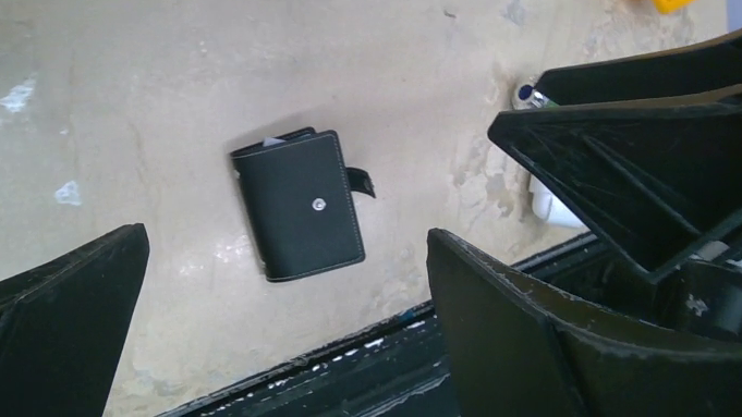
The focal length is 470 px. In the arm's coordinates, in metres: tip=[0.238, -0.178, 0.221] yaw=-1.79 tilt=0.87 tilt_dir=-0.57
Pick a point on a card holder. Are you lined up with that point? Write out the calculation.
Card holder: pixel (297, 182)
Spot straight below the gripper: (189, 180)
Error right in the picture ≈ 0.074 m
Error up in the picture ≈ -0.001 m
Picture right, in the arm's axes = (cos(yaw), sin(yaw)) = (cos(-1.79), sin(-1.79)) = (-0.217, -0.976)
Picture up, in the arm's axes = (-sin(yaw), cos(yaw)) = (0.976, -0.217)
Move = error right * picture right + error up * picture up = 0.074 * (-0.217, -0.976) + (-0.001) * (0.976, -0.217) = (-0.017, -0.072) m
Goal = tip + move = (0.238, -0.178) + (-0.017, -0.072) = (0.221, -0.250) m
Distance to move = sqrt((-0.017)^2 + (-0.072)^2) = 0.074 m
Lined up (within 0.02 m)? 0.074 >= 0.02, so no
